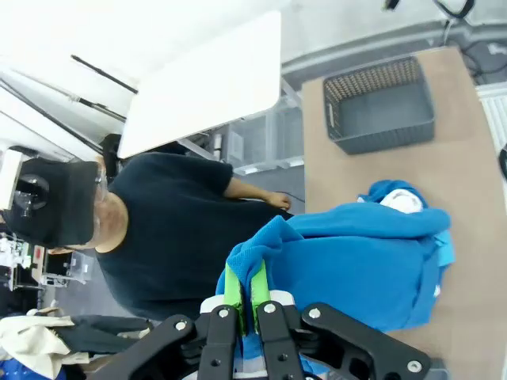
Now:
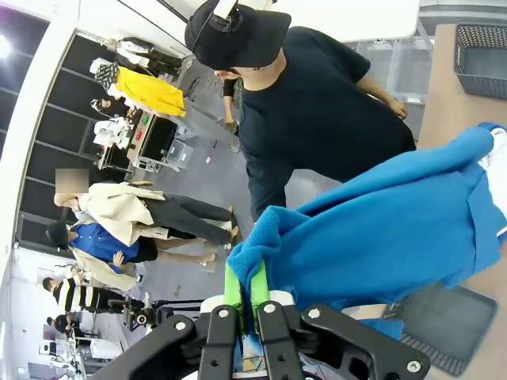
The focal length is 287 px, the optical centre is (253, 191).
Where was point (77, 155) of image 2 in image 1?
out of view
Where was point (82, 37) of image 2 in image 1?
out of view
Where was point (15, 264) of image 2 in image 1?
out of view
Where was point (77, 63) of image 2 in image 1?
out of view
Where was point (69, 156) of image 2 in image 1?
out of view
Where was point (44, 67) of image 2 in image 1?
out of view
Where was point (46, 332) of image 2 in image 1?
out of view
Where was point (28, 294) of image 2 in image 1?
out of view
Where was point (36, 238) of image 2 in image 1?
out of view
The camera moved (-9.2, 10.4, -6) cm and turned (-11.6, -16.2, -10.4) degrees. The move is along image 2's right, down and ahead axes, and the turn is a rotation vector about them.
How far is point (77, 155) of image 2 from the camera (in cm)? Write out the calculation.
In image 1: out of view, so can't triangulate
Depth ≈ 408.3 cm
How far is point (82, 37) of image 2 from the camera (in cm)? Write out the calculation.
In image 1: out of view, so can't triangulate
Depth ≈ 347.1 cm
